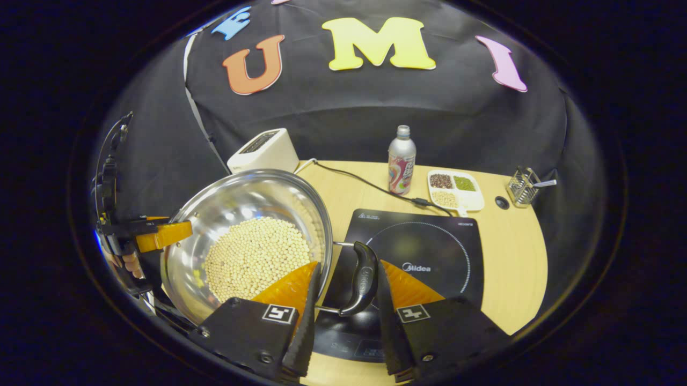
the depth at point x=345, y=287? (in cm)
23.3 cm

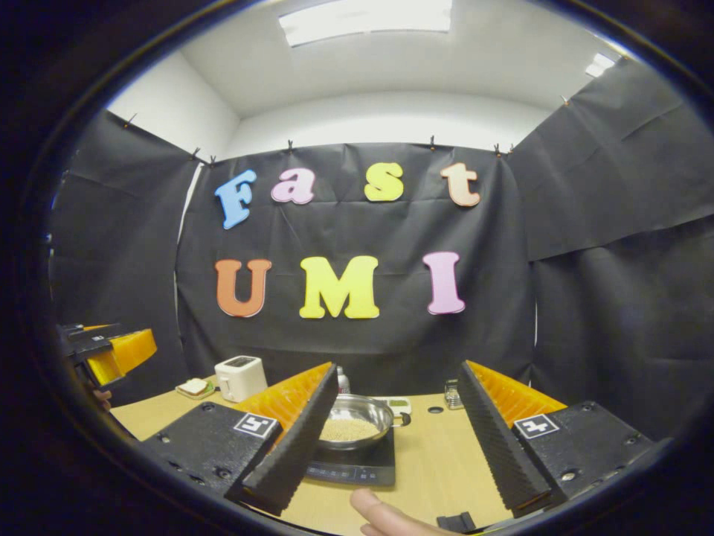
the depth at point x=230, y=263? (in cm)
108.8 cm

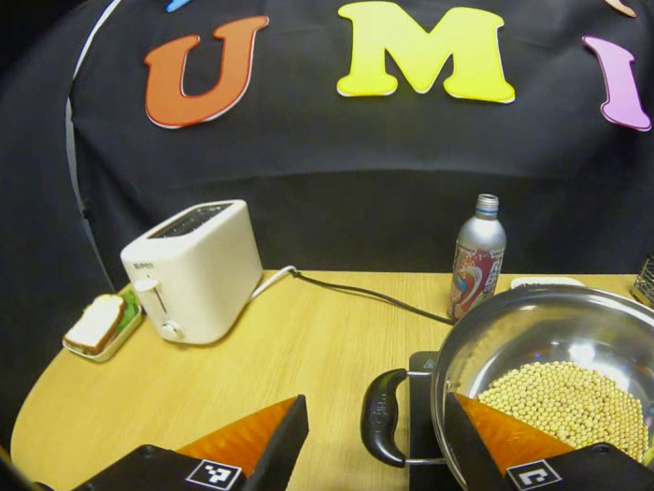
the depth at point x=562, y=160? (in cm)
44.9 cm

